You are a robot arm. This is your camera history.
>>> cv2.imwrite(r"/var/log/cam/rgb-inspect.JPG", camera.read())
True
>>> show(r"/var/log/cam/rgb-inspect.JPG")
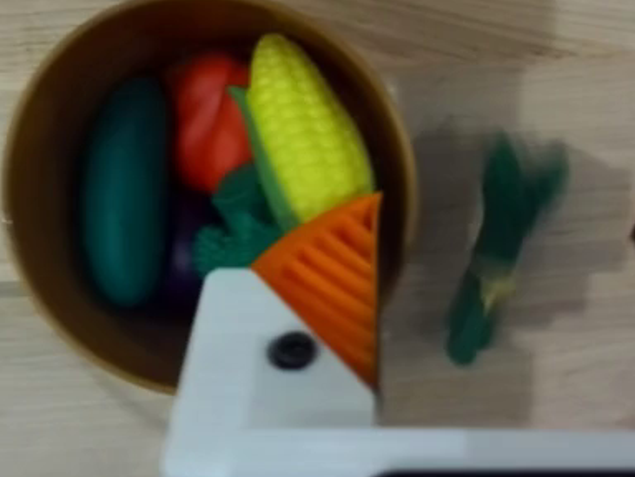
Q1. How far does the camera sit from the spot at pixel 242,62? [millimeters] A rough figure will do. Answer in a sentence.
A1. That's 232 millimeters.

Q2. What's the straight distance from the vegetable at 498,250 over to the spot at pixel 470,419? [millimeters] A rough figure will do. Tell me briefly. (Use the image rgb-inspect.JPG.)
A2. About 89 millimeters, straight-line.

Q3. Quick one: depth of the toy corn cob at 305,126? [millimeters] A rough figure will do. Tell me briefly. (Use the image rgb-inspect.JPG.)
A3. Estimated at 192 millimeters.

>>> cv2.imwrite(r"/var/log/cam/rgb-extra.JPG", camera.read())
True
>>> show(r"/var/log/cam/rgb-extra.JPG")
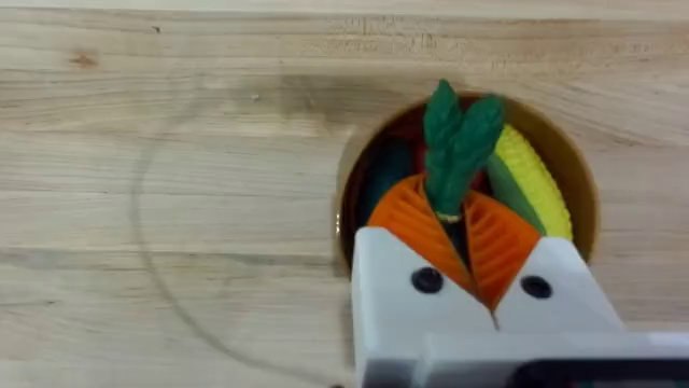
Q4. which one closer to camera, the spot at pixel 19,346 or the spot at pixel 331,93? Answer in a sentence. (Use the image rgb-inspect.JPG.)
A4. It looks like the spot at pixel 331,93 is nearer.

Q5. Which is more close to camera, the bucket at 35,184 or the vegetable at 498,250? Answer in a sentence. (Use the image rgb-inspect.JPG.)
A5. The bucket is closest.

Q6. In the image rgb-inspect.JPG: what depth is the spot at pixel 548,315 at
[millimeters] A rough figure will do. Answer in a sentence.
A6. I'd estimate 290 millimeters.

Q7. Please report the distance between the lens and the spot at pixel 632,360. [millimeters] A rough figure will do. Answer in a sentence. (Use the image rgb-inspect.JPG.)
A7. I'd estimate 291 millimeters.

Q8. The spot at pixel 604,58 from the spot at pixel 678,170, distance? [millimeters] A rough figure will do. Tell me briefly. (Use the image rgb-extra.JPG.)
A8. Around 100 millimeters.

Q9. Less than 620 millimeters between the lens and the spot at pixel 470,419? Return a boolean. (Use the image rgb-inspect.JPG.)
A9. True

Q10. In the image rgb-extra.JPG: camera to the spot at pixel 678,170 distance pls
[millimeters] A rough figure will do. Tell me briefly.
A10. Approximately 291 millimeters.

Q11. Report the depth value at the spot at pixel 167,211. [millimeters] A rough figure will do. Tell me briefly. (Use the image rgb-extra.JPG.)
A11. About 295 millimeters from the camera.

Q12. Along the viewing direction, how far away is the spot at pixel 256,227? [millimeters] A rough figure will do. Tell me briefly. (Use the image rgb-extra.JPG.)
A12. Approximately 295 millimeters.

